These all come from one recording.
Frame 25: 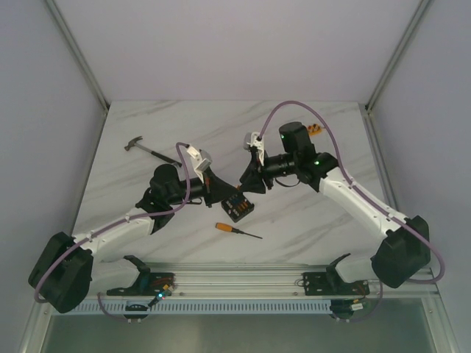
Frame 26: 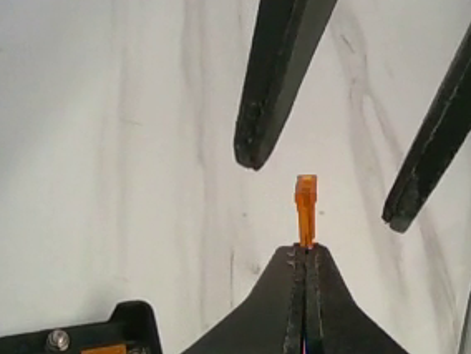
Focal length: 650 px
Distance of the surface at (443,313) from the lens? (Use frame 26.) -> Maybe 40.3 centimetres.
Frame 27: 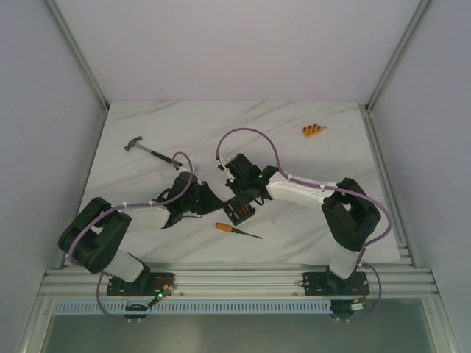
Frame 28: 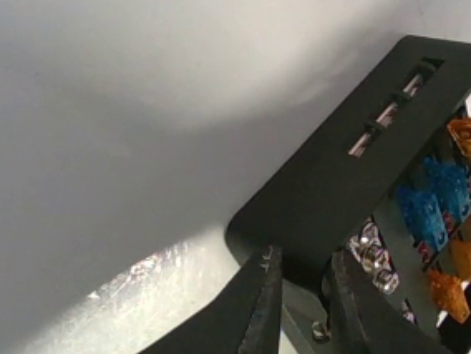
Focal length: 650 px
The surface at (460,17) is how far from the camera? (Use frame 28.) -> Looks like 20.0 centimetres.
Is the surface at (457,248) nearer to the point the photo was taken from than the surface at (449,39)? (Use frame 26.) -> yes
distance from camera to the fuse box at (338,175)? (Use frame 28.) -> It's about 15.8 centimetres away.
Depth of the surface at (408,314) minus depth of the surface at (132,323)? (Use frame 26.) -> 8.0 centimetres.
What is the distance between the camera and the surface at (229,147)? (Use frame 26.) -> 42.6 centimetres from the camera.
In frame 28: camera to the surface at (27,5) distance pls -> 11.6 centimetres, roughly.
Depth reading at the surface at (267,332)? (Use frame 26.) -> The camera is 9.3 centimetres from the surface at (267,332).
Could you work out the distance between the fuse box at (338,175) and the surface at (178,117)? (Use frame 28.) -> About 4.3 centimetres.
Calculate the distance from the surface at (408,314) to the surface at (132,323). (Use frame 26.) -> It's about 17.6 centimetres.
